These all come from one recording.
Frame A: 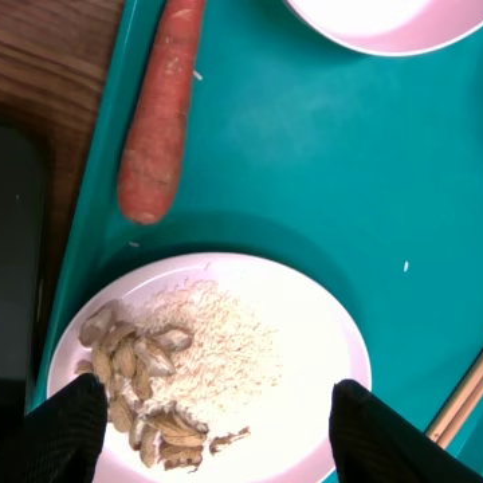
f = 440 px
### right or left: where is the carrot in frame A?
left

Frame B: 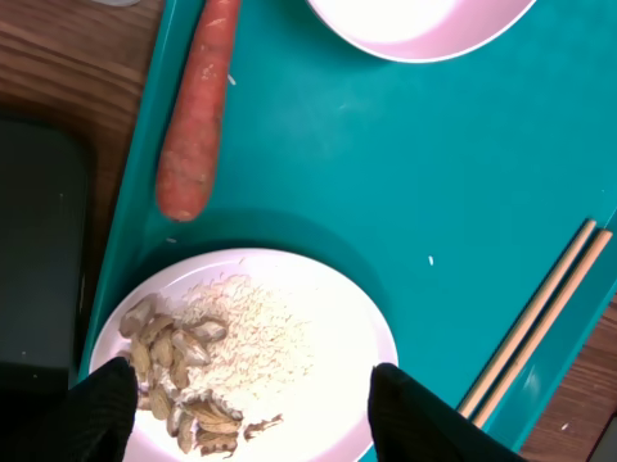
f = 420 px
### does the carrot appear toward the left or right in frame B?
left

